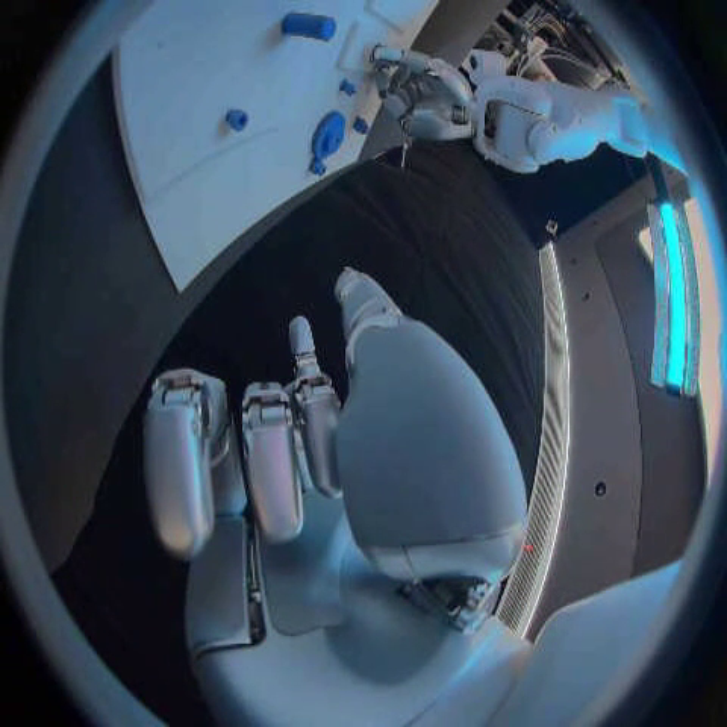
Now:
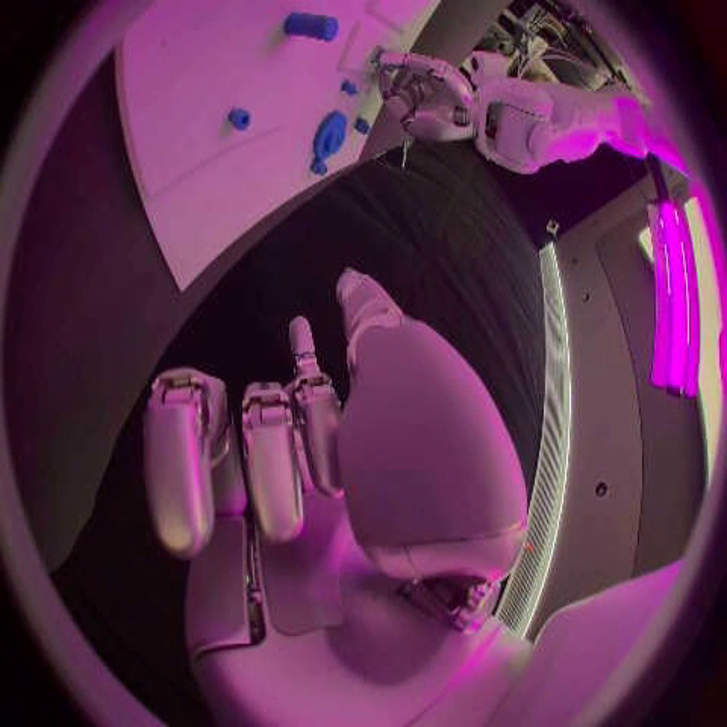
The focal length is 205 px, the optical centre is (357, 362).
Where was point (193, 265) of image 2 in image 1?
[191, 266]
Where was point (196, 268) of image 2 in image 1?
[194, 269]
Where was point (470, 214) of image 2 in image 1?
[469, 214]
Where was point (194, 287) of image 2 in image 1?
[193, 287]
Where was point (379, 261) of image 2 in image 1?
[378, 261]
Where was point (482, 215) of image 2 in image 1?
[481, 215]
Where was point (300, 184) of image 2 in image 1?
[299, 184]
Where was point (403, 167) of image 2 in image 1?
[402, 167]
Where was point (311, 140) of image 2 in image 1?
[309, 140]
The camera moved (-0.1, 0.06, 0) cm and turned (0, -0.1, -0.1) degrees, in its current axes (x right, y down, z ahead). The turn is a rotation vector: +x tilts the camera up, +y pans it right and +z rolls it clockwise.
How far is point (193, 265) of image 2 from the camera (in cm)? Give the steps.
In image 1: (191, 266)
Lens distortion: too large to triangulate
Estimated depth ≈ 17.8 cm
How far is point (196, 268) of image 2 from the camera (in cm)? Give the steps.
In image 1: (194, 269)
Lens distortion: too large to triangulate
Estimated depth ≈ 18.5 cm
